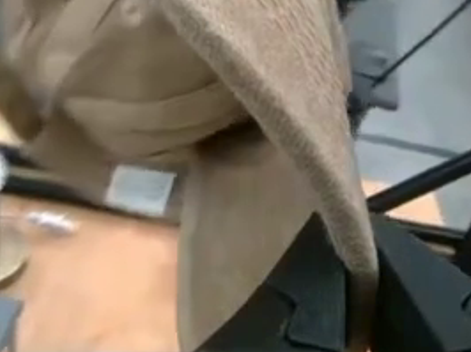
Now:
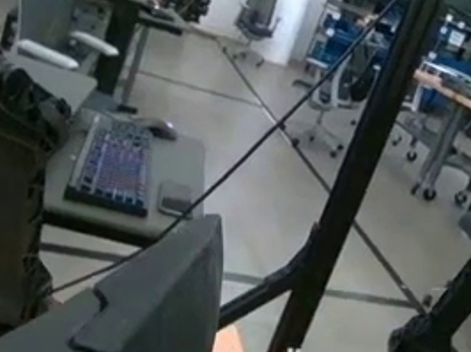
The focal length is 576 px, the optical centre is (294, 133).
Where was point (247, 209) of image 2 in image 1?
[436, 82]
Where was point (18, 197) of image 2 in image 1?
moved
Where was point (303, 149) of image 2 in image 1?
out of view
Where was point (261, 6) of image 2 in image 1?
out of view
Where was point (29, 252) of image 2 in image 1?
moved
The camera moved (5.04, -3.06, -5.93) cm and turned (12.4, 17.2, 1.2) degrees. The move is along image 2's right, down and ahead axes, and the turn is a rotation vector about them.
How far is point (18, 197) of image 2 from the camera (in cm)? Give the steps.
Same point in image 1: it moved, so can't triangulate
Depth by eye ≈ 57.4 cm
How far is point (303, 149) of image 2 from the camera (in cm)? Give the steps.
Same point in image 1: out of view, so can't triangulate
Depth by eye ≈ 539.9 cm
